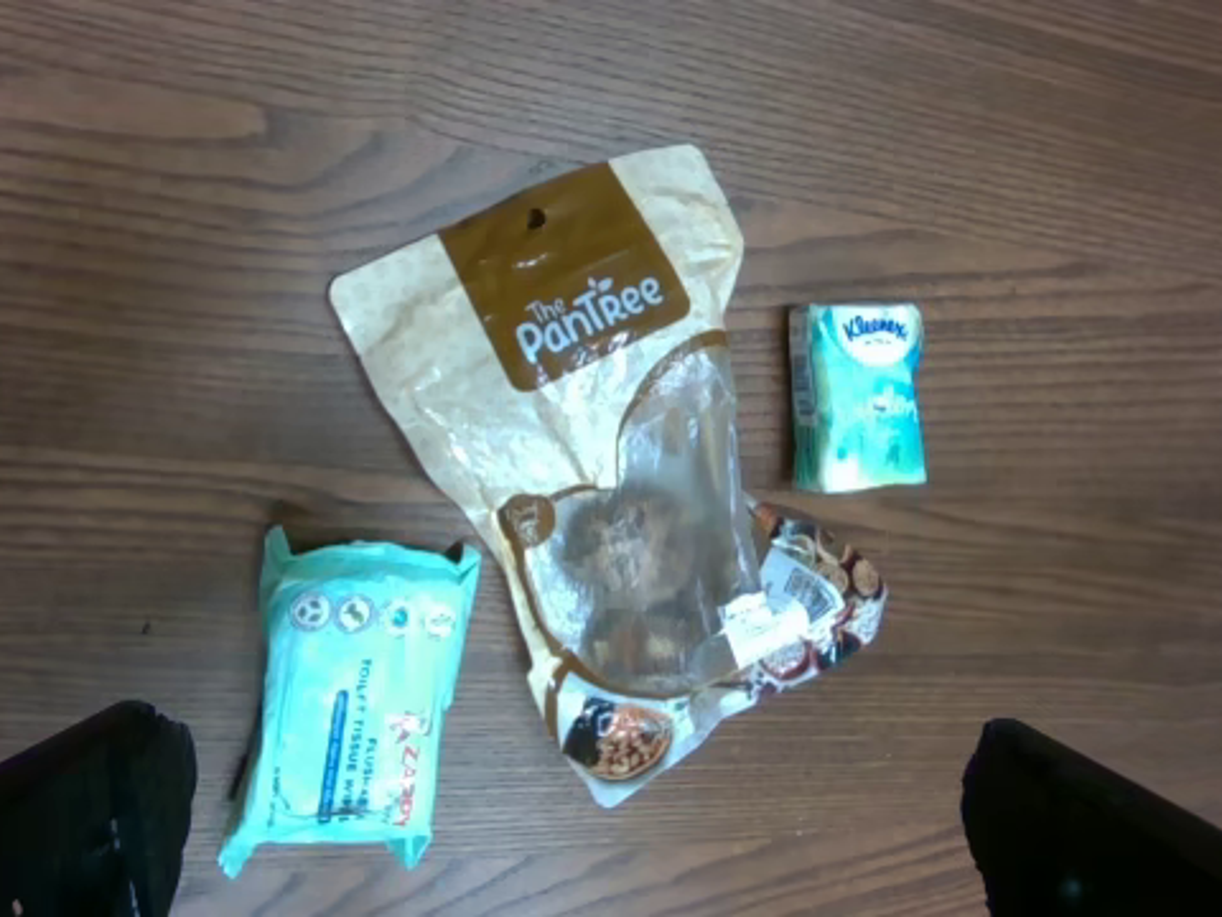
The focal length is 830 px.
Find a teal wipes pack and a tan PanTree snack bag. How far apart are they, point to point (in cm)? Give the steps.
Teal wipes pack: pixel (367, 602), depth ≈ 29.3 cm
Tan PanTree snack bag: pixel (535, 332), depth ≈ 28.5 cm
Gap across the image ≈ 11.2 cm
Depth gap = 29.3 − 28.5 = 0.8 cm
Total distance = √(gap across the image² + depth gap²) = √(11.2² + 0.8²) = 11.2 cm
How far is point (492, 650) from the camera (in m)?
0.332
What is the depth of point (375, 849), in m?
0.331
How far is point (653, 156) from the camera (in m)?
0.309
